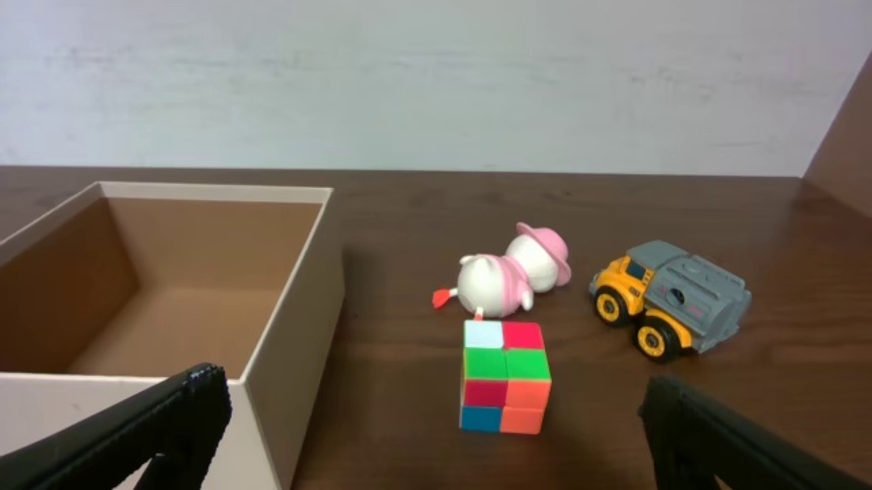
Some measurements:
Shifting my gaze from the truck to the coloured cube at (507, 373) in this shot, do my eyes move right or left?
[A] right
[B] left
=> B
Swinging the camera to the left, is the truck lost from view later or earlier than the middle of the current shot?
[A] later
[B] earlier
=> B
